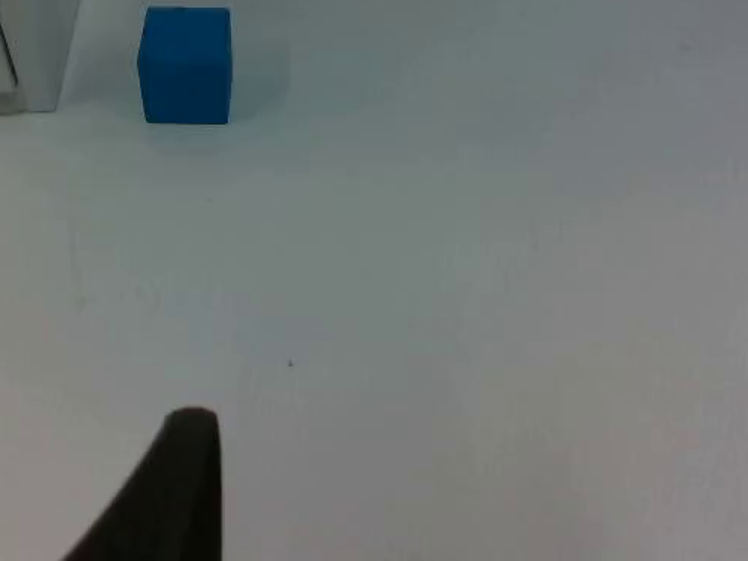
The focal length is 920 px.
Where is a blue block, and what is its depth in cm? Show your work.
Pixel: (186, 44)
Opposite edges: (184, 8), (184, 122)
Span in pixels = 122 − 8 = 114 px
Physical span ≈ 6.6 cm
Depth = focal length × physical span / span in pixels = 920 × 6.6 / 114 = 53.3 cm
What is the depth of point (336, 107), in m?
0.568
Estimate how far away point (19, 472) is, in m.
0.420
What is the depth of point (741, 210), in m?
0.510
